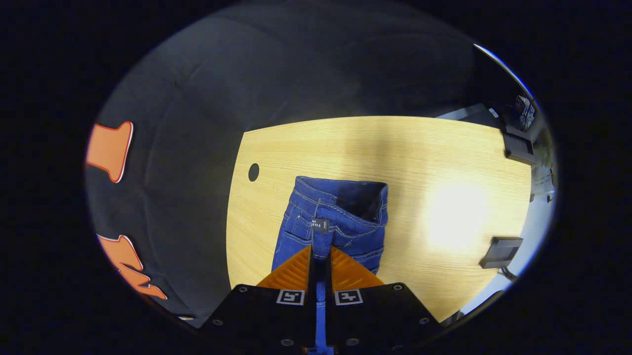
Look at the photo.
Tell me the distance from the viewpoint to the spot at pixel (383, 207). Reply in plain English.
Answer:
19.2 cm, roughly.
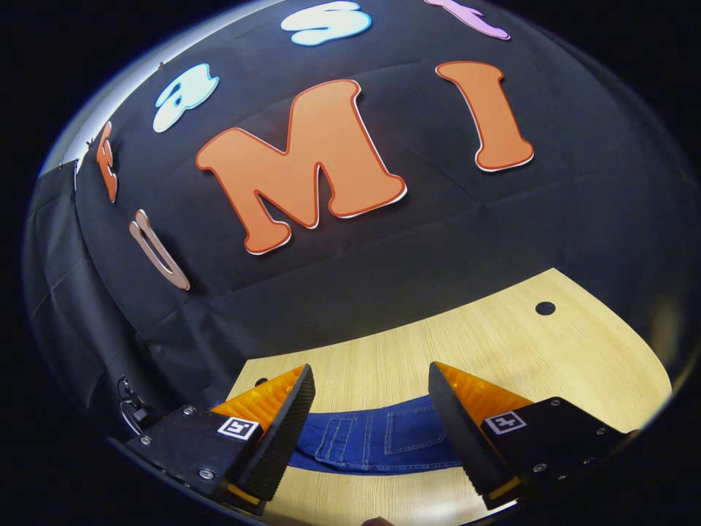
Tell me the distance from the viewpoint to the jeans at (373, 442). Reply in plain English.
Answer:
28.8 cm, roughly.
